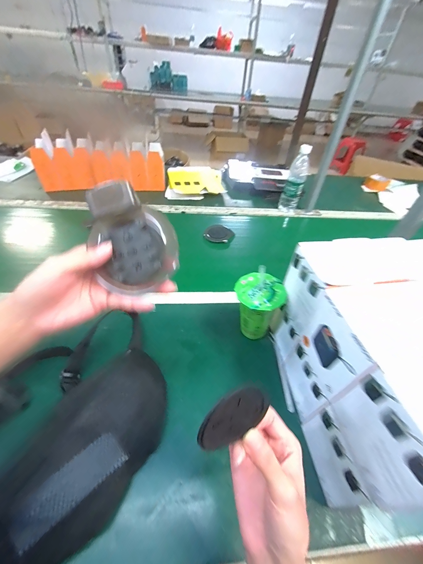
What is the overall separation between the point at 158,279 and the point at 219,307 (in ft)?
1.018

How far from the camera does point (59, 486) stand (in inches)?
10.14

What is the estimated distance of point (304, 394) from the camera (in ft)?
1.199

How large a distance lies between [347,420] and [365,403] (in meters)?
0.044

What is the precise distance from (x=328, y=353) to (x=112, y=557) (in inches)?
13.60

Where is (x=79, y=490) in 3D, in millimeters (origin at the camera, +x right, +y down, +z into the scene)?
(-150, 238, 260)

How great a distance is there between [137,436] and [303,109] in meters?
2.657

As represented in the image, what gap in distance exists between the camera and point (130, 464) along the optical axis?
0.294 m

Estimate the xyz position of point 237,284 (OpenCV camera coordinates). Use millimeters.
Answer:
(48, 5, 414)

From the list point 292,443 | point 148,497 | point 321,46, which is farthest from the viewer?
point 321,46

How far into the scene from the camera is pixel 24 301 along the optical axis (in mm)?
202

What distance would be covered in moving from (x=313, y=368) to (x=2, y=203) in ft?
3.274

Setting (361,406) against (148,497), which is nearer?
(361,406)

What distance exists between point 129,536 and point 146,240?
0.351 m

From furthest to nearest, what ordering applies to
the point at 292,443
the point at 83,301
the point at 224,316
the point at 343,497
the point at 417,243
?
the point at 224,316
the point at 417,243
the point at 343,497
the point at 83,301
the point at 292,443

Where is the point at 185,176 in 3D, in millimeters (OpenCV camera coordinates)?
(-105, -432, 933)

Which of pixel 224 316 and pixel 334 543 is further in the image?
pixel 224 316

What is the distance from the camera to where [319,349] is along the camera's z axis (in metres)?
0.309

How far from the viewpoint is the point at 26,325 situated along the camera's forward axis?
211 mm

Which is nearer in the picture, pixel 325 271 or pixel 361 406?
pixel 361 406

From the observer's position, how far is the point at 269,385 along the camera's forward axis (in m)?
0.407

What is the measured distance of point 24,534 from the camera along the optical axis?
9.08 inches

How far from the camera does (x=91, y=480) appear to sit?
0.876ft
